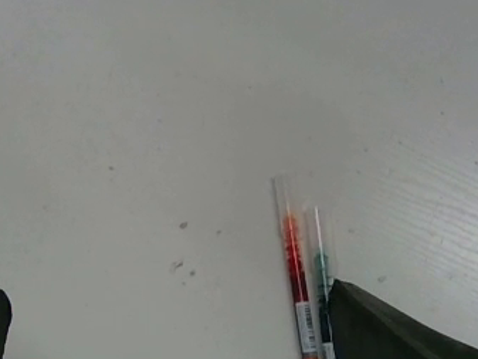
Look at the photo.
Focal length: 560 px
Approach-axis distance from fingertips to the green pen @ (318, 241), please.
134 mm
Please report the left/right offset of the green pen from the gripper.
right: 87 mm
